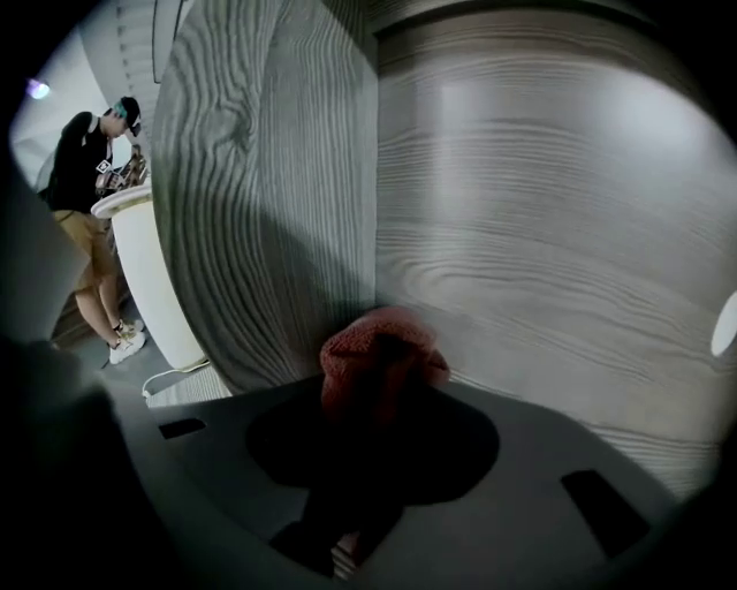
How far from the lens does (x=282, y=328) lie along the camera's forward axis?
96 mm

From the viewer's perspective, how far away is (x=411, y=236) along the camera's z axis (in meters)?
0.126

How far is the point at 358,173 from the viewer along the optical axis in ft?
0.350

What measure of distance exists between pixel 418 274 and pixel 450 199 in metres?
0.059

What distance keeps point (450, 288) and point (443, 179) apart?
0.075m

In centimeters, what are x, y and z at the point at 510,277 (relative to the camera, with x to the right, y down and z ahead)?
(8.5, -0.8, 9.0)

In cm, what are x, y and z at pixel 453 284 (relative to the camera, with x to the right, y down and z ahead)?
(5.8, -0.5, 11.7)

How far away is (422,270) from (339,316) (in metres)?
0.072

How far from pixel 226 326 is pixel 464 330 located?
0.498 feet

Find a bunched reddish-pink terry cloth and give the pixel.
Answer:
(365, 346)

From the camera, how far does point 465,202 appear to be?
0.094 meters

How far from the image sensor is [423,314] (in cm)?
14.2

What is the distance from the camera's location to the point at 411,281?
140 mm

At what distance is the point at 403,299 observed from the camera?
15.0 cm

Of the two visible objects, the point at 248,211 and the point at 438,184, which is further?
the point at 438,184

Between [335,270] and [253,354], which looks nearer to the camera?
[253,354]

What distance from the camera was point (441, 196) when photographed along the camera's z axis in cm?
10.2

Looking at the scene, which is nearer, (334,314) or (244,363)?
(244,363)
